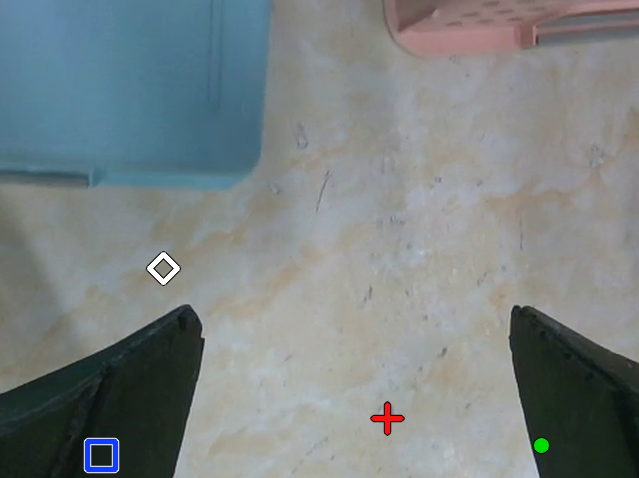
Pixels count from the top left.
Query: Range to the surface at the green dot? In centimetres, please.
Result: 11.9
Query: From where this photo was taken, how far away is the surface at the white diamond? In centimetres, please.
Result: 23.0
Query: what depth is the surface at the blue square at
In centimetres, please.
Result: 9.4
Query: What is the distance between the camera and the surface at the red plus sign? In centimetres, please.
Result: 27.0
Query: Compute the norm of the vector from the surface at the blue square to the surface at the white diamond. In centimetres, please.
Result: 14.2
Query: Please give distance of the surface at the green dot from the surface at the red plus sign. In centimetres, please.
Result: 15.8
